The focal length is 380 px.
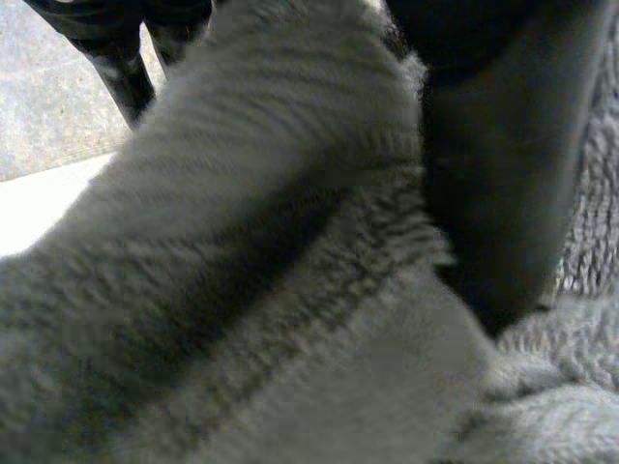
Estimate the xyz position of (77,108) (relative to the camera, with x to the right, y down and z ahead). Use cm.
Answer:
(-30.9, -16.9, 50.1)

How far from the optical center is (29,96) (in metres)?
0.479

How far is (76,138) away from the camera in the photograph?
51.5 cm

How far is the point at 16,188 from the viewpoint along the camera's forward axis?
440 mm

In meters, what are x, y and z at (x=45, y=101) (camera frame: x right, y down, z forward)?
(-0.342, -0.173, 0.486)

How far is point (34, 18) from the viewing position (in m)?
0.450

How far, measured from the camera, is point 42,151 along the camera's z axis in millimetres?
508

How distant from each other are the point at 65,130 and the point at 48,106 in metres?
0.032

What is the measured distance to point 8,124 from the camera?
1.586 feet

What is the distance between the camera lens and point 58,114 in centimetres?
49.6

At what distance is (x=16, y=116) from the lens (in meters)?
0.483

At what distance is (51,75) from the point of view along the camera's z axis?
0.477 m

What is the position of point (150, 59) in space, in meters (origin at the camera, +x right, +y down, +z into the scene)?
(-0.214, -0.236, 0.504)
